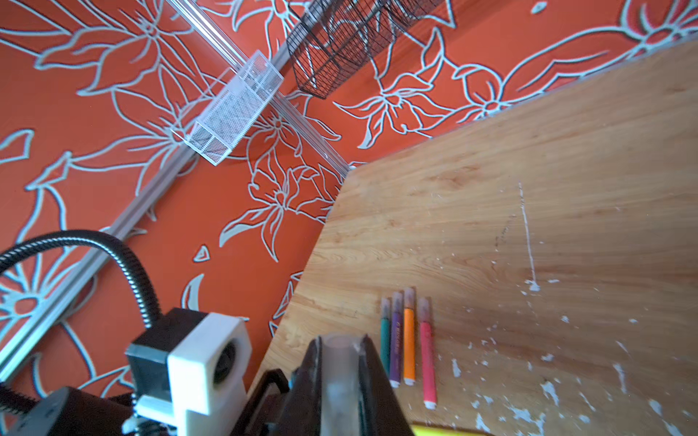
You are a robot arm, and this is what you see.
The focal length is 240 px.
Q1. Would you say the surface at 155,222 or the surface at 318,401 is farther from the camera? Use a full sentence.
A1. From the camera's viewpoint, the farther of the surface at 155,222 and the surface at 318,401 is the surface at 155,222.

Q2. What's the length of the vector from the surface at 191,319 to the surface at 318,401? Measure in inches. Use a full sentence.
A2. The straight-line distance between the surface at 191,319 and the surface at 318,401 is 3.9in.

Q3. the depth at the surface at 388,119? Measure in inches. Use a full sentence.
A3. Looking through the camera, the surface at 388,119 is about 27.3in away.

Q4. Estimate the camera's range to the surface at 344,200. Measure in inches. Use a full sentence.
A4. The camera sees the surface at 344,200 at a depth of 31.6in.

